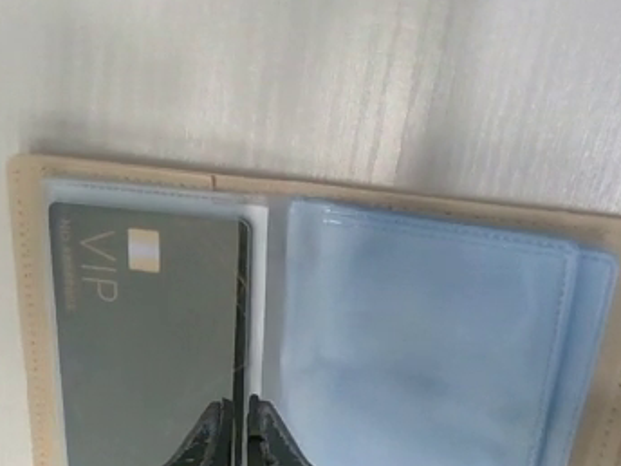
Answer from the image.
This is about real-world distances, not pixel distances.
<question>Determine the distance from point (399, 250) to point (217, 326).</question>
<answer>Straight line: 5.0 centimetres.</answer>
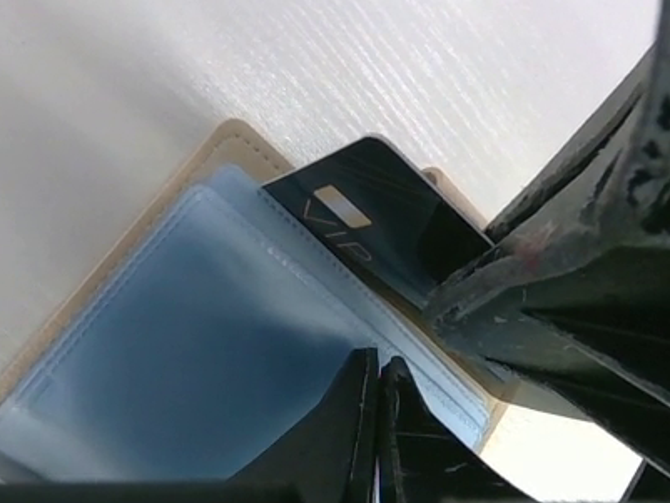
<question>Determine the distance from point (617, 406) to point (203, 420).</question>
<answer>Straight line: 8.2 centimetres.</answer>
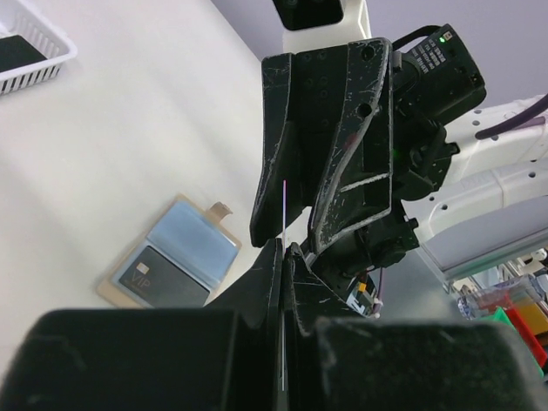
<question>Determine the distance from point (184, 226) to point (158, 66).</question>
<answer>Straight line: 28.2 centimetres.</answer>
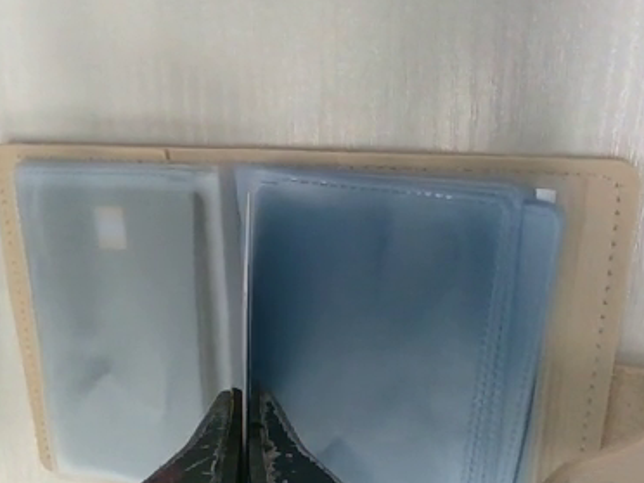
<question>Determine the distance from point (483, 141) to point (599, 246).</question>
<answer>Straight line: 3.1 centimetres.</answer>
